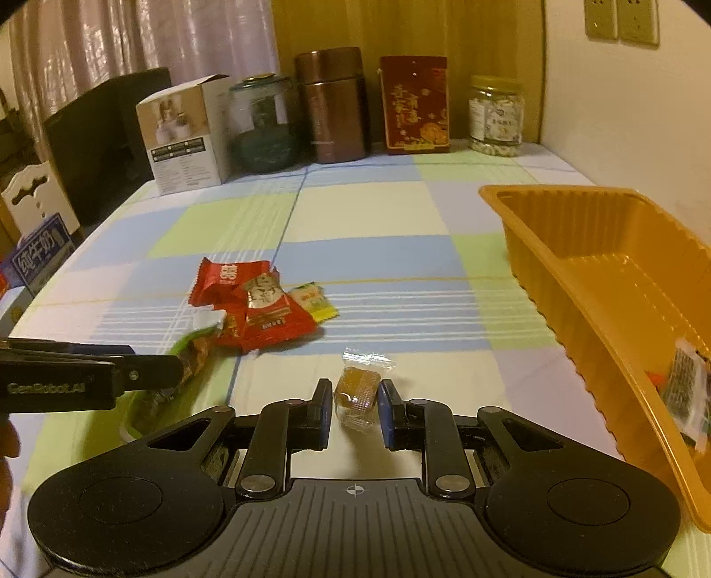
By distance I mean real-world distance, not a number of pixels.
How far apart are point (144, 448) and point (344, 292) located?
0.694 ft

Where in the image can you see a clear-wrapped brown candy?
(357, 388)

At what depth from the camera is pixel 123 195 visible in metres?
0.695

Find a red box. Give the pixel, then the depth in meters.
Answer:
[415, 104], 0.443 meters

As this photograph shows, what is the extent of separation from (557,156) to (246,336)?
61.2 centimetres

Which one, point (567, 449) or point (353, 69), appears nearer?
point (567, 449)

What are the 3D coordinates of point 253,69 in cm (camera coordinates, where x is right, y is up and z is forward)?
(-41.6, 101.2, 110.2)

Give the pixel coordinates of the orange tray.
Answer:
[596,284]

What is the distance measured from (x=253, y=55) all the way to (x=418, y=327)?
4.683ft

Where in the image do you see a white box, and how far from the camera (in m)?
(186, 133), 0.433 m

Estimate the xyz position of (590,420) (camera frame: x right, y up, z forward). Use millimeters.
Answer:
(141, -66, 152)

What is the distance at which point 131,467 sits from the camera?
0.174 feet

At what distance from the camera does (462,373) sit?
19.3 cm

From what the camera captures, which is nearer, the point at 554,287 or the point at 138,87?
the point at 554,287

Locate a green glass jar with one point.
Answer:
[262,129]

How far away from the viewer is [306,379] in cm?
20.4

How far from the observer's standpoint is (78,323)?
0.270 metres

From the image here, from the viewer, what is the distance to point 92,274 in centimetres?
34.3

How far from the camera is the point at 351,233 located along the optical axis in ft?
1.086

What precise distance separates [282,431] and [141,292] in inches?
11.88

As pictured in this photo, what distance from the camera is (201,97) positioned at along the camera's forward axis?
0.397m

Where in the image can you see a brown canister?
[333, 106]

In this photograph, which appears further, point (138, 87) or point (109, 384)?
point (138, 87)
